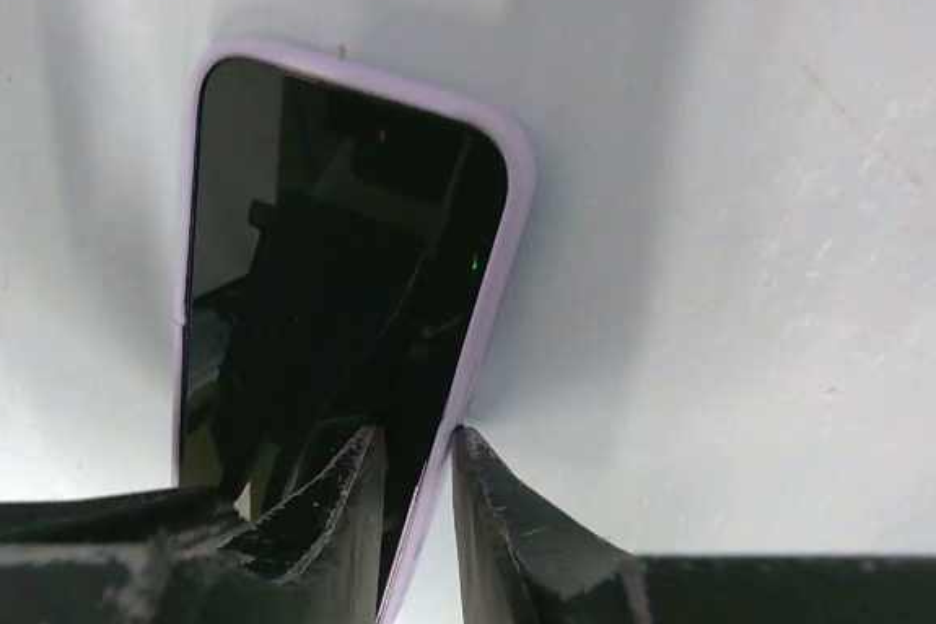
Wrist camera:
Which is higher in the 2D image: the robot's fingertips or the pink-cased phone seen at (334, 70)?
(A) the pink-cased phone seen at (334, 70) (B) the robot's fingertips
(A) the pink-cased phone seen at (334, 70)
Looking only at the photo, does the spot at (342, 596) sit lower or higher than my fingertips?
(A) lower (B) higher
(A) lower
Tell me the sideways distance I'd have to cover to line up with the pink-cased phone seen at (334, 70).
left: 1.6 centimeters
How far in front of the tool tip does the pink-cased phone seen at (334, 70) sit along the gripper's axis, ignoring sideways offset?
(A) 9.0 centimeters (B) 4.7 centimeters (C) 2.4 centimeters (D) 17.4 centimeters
(B) 4.7 centimeters
